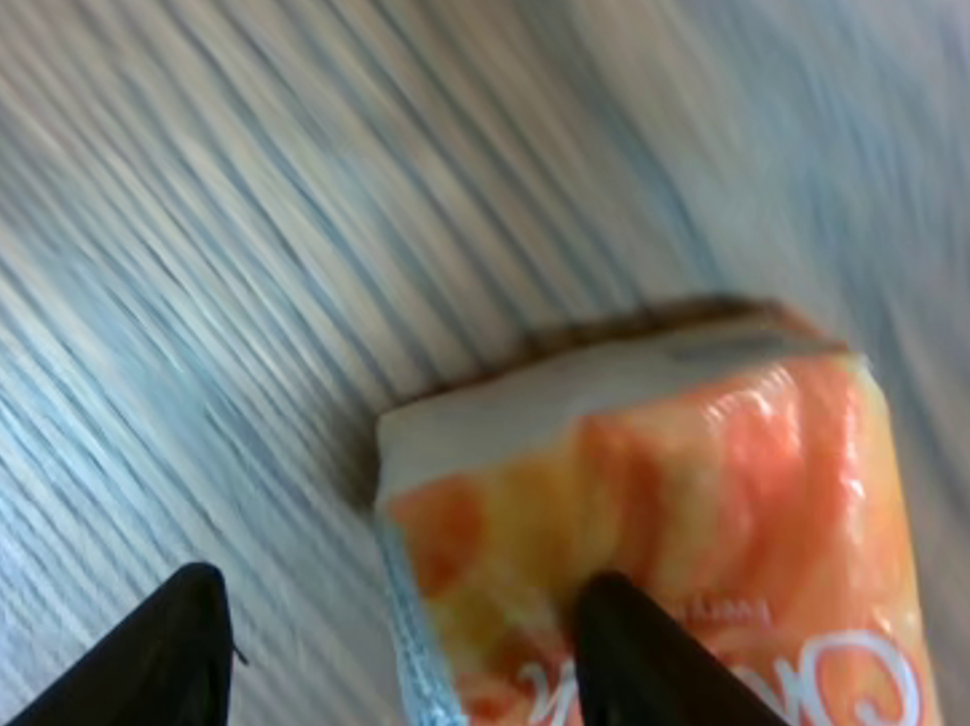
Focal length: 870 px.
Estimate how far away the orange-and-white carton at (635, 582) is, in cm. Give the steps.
Real size ≈ 5.6 cm
Edge pixels: (397, 622), (910, 537)
Size in the image = √((910 − 397)² + (622 − 537)²) = 520 px
Depth = focal length × real size / size in the image = 870 × 5.6 / 520 = 9.4 cm
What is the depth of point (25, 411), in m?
0.117
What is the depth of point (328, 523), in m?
0.116
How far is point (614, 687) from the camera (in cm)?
7.7
